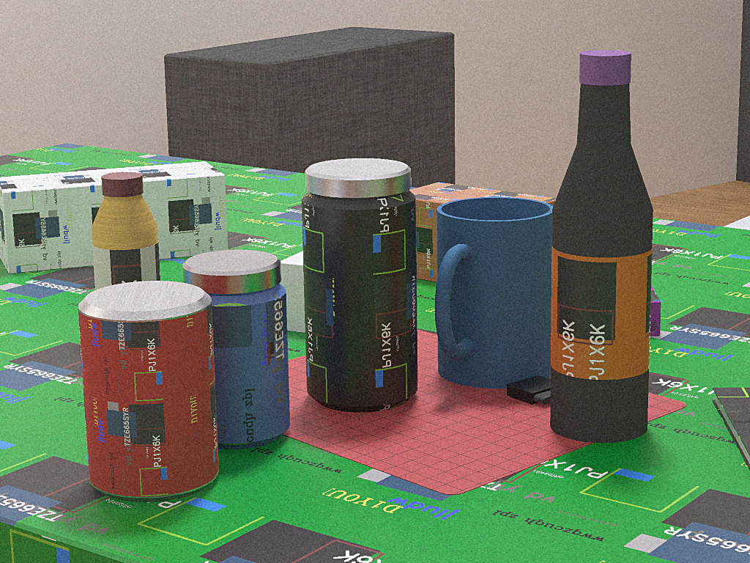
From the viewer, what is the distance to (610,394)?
0.983m

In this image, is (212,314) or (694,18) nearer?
(212,314)

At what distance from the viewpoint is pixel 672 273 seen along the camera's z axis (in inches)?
54.68

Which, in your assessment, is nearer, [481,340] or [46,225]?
[481,340]

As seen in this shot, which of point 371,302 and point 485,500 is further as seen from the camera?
point 371,302

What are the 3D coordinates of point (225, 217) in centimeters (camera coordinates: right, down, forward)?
(-13.5, -5.8, 148.0)

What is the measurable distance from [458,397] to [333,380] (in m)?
0.088

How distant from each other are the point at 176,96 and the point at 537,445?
213.4cm

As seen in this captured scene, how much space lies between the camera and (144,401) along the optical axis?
89.4cm

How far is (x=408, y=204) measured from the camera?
1.031 metres

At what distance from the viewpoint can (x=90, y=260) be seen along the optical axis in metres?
1.447

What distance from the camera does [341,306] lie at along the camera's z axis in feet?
3.383

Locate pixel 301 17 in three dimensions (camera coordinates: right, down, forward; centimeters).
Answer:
(-17.0, -61.0, 380.3)

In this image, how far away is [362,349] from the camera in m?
1.036

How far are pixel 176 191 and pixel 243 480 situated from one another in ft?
1.840

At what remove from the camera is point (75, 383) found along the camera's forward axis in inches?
44.21

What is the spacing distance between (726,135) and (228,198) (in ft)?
10.945
